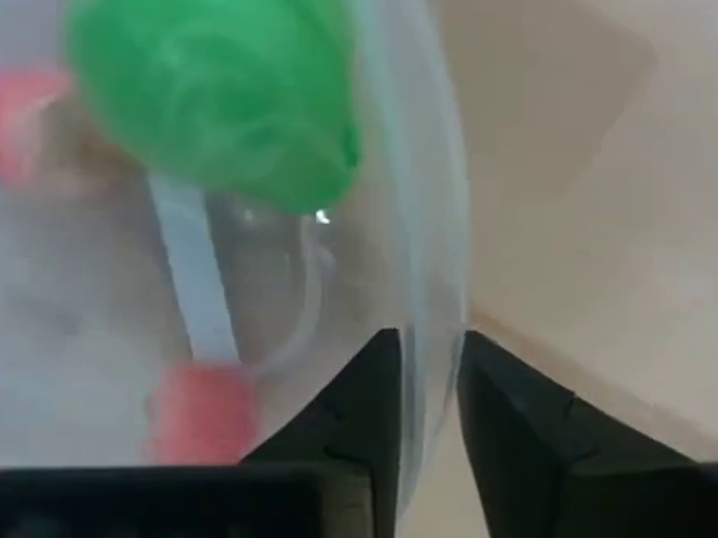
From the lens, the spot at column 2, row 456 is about 182 mm away.
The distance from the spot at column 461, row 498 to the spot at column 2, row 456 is 151 mm.
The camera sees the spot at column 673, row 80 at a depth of 130 mm.
